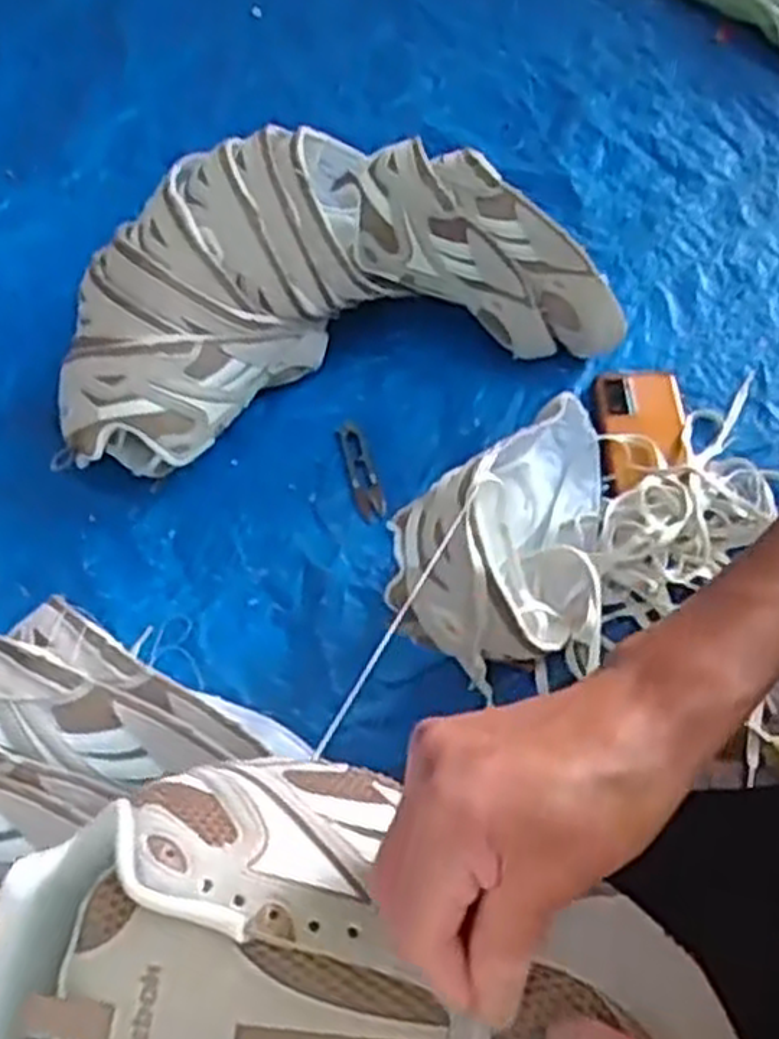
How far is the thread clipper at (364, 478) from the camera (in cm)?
87.7
